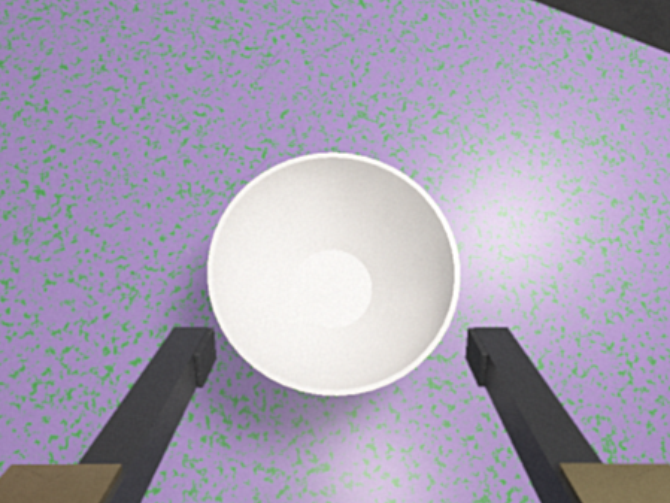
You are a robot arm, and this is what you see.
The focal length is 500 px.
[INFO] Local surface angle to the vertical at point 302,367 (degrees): 35°
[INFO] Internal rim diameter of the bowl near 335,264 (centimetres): 9.9 centimetres
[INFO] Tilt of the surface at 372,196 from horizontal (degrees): 54°
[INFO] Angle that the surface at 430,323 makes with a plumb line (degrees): 29°
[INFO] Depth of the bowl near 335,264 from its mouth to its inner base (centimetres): 3.9 centimetres
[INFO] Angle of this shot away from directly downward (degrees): 19°
